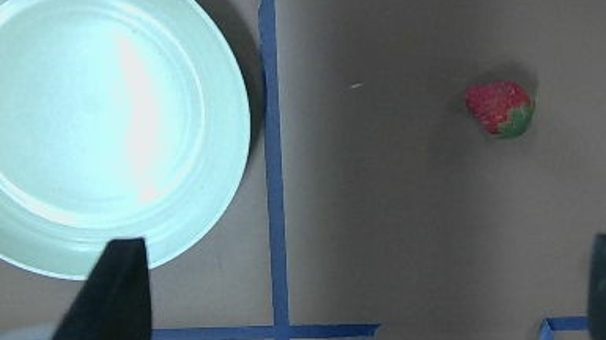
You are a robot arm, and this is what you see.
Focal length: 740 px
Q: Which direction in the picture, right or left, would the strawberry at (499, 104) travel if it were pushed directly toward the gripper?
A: Left.
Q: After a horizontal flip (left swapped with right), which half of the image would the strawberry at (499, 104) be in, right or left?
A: Left.
